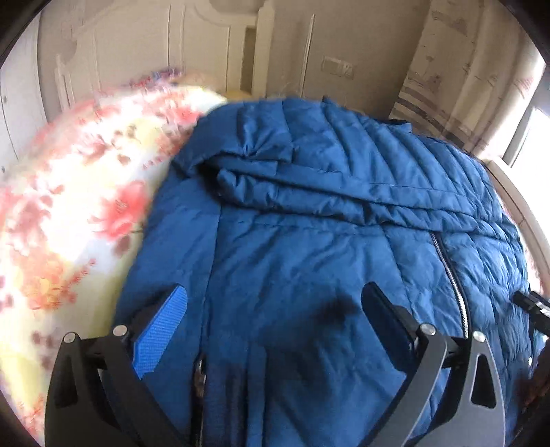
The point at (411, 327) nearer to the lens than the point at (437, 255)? Yep
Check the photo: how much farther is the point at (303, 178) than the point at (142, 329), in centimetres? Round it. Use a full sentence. The front-to-back separation from the point at (142, 329) back to the point at (303, 178) is 9 centimeters.
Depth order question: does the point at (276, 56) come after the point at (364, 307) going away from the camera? Yep
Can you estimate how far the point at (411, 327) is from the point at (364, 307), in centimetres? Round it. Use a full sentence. The straight-line distance between the point at (364, 307) and the point at (411, 327) is 4 centimeters.
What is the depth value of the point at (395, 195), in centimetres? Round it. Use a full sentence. The distance from the camera to the point at (395, 195) is 16 centimeters.
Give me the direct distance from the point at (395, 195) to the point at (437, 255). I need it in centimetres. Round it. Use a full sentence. The distance from the point at (395, 195) to the point at (437, 255) is 7 centimeters.
